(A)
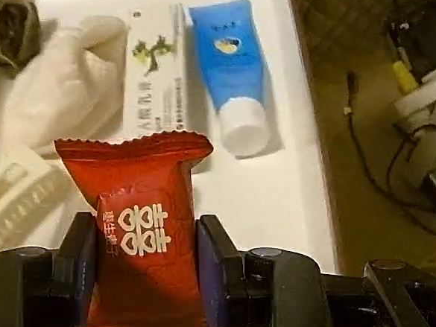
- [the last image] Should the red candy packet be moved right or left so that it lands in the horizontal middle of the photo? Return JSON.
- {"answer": "right"}
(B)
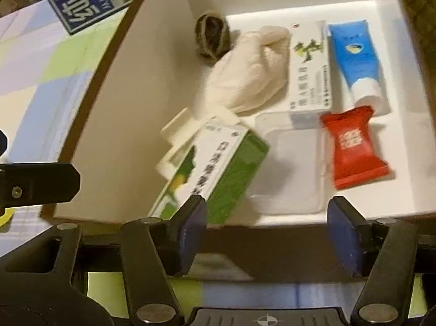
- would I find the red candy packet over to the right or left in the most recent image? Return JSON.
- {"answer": "right"}
